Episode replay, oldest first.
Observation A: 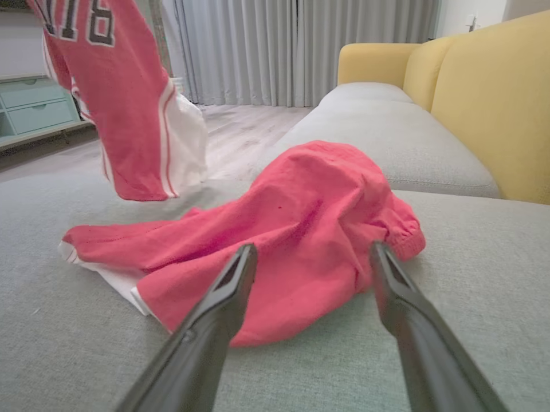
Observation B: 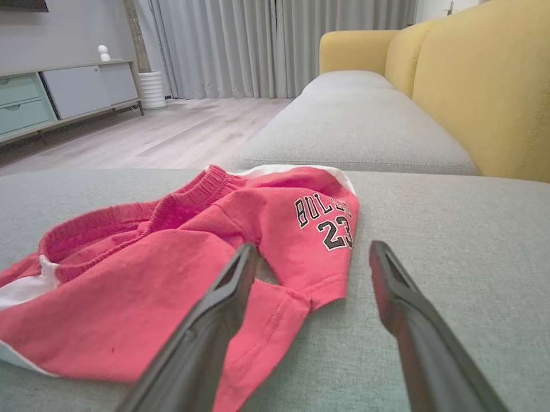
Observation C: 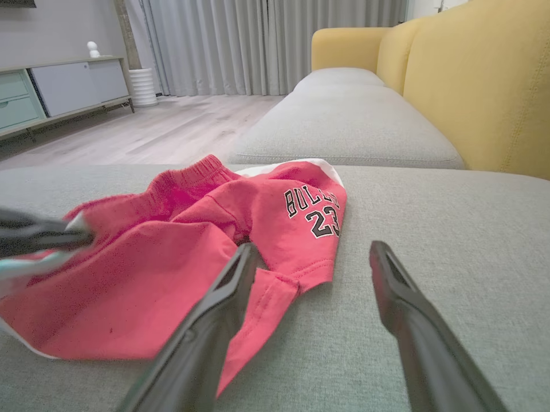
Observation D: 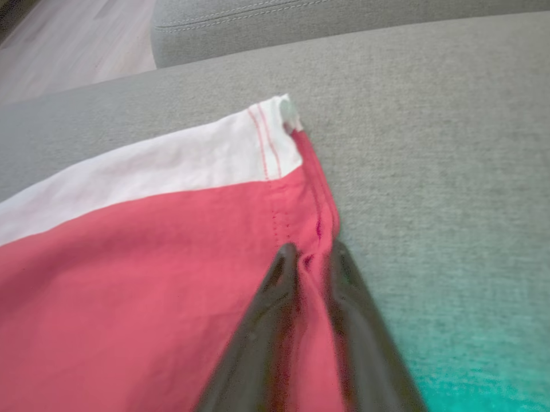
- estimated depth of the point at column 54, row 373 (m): 0.09
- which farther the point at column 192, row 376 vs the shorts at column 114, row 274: shorts at column 114, row 274
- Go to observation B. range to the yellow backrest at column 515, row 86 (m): 0.50
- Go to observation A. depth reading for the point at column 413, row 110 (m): 1.17
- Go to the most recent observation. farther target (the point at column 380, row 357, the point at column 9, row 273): point at column 9, row 273
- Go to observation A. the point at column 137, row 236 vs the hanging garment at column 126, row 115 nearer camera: point at column 137, row 236
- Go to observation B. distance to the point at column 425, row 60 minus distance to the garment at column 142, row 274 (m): 1.04
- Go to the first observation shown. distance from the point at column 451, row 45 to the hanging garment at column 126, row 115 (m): 1.53
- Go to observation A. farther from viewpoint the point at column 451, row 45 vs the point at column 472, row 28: point at column 472, row 28
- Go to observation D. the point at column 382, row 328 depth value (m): 0.06
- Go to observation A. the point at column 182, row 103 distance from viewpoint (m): 0.36
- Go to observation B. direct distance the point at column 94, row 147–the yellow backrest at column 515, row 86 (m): 2.32
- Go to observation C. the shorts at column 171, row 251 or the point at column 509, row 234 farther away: point at column 509, row 234
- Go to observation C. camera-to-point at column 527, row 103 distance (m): 0.46
